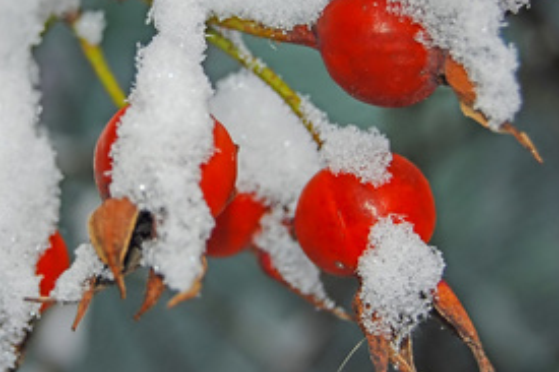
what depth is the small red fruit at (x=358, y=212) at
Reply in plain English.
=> From where the picture was taken, the small red fruit at (x=358, y=212) is about 13.1 cm away.
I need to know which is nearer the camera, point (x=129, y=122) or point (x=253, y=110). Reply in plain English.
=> Between point (x=129, y=122) and point (x=253, y=110), the lens is nearest to point (x=129, y=122).
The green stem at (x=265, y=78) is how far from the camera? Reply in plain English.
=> The photo places the green stem at (x=265, y=78) at a depth of 14.0 cm.
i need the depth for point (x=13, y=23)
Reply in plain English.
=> Point (x=13, y=23) lies at roughly 15.3 cm from the camera.
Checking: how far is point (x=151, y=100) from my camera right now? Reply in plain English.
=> From where the picture was taken, point (x=151, y=100) is about 12.4 cm away.
